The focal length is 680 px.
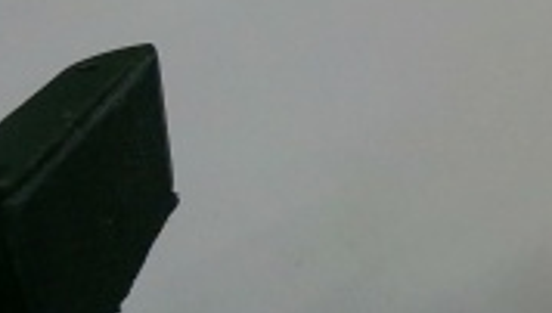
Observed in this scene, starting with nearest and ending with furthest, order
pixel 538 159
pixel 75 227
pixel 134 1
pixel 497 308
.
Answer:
pixel 75 227 → pixel 497 308 → pixel 538 159 → pixel 134 1

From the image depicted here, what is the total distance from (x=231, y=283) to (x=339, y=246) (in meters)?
0.031

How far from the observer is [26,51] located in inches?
10.76

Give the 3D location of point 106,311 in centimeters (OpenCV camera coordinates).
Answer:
(-2.1, 2.0, 9.1)

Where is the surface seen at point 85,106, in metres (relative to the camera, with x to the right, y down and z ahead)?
(-0.023, -0.006, 0.088)

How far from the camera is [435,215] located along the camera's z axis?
18.8 centimetres

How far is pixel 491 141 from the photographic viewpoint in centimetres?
20.2

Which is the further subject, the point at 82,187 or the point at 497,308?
the point at 497,308

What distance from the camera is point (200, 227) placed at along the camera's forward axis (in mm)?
201

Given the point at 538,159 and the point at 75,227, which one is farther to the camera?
the point at 538,159

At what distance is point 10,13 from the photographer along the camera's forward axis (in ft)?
0.961

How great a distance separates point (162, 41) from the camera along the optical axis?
26.3 centimetres

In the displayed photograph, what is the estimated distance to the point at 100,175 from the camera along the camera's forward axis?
0.088 meters

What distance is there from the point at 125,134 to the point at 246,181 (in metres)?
0.117

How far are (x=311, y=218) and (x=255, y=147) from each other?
0.114ft

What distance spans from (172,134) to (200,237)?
44mm

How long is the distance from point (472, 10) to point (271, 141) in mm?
94

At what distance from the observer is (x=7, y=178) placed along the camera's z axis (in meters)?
0.075

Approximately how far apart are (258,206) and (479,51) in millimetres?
96

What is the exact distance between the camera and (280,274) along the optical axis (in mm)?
185

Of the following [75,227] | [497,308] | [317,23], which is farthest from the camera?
[317,23]

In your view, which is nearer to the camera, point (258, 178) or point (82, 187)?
point (82, 187)

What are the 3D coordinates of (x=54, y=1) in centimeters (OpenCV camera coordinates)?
(-9.1, -6.5, 29.4)
